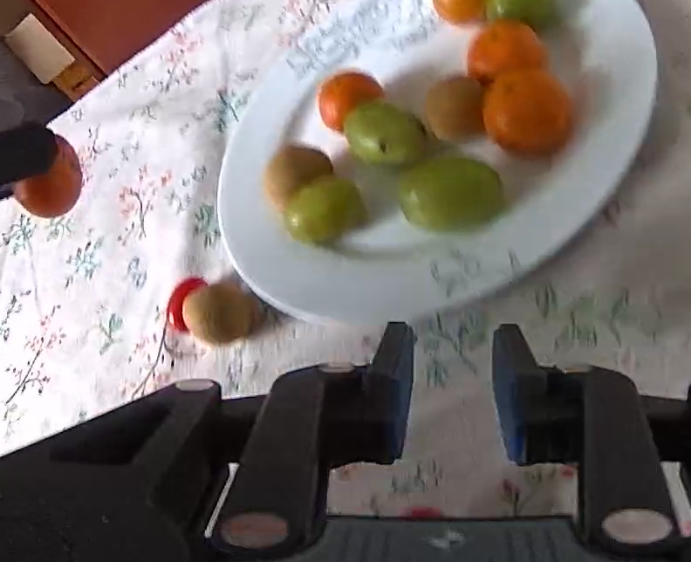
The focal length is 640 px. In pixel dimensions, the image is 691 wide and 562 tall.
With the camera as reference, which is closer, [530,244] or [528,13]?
[530,244]

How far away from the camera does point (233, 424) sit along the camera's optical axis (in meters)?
0.095

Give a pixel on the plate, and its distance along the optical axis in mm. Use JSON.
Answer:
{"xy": [542, 211], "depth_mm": 214}

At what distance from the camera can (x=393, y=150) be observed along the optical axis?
252 millimetres

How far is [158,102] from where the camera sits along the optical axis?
42.3 centimetres

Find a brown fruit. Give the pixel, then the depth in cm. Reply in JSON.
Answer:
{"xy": [223, 313], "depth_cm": 26.7}

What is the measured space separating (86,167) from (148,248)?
0.460ft

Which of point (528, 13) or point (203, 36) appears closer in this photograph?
point (528, 13)

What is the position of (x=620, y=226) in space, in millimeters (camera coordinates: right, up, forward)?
(92, 17, 204)

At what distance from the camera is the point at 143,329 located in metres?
0.319

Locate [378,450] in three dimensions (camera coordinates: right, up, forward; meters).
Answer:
(0.005, -0.027, 0.100)

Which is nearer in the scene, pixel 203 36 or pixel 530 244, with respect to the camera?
pixel 530 244

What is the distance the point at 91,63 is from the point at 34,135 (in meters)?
0.323

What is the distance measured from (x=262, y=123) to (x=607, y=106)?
17.6cm

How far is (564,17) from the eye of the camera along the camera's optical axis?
255mm

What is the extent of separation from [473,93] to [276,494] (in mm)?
202

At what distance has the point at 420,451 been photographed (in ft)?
0.689

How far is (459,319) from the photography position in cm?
22.6

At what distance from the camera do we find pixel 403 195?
233 millimetres
